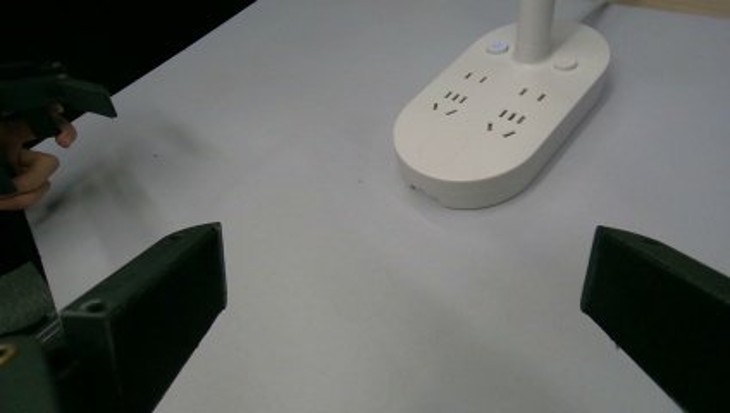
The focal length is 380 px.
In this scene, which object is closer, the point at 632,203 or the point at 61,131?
the point at 632,203

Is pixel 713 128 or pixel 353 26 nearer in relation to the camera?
pixel 713 128

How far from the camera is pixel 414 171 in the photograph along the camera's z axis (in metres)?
0.24

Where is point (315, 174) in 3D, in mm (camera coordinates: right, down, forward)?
(-39, -25, 301)

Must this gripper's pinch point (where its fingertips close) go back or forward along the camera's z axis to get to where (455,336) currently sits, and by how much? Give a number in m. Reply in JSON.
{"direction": "forward", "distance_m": 0.086}

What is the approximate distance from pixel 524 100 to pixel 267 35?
14.06 inches

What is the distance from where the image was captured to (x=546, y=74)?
0.25 m

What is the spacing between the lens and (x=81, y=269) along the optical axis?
1.019 feet

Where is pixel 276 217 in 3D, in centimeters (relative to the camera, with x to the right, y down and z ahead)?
(-6.7, 0.9, 28.5)

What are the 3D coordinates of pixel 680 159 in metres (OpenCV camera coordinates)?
(0.190, -0.028, 0.222)

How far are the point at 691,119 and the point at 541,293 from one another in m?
0.16

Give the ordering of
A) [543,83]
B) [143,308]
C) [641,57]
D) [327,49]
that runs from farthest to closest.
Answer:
[327,49], [641,57], [543,83], [143,308]

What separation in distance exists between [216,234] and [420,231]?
171 millimetres

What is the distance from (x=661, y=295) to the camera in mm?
71

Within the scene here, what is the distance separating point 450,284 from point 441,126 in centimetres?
10.5

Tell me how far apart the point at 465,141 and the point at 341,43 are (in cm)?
24.0

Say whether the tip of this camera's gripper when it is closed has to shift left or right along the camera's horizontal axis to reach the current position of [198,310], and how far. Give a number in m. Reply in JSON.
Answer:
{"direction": "left", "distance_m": 0.044}

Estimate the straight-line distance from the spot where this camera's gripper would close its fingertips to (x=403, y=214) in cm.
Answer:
14.3

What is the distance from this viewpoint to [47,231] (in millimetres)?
356

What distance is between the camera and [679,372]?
69 mm

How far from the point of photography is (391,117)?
316 millimetres

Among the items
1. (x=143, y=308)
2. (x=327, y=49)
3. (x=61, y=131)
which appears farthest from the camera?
(x=327, y=49)

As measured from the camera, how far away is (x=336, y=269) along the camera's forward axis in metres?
0.24

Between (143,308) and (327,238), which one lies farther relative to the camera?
(327,238)

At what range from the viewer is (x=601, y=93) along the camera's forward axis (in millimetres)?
270

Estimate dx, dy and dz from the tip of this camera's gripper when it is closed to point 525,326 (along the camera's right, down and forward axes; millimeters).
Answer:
(74, 55, 79)

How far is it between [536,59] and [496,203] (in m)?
0.11
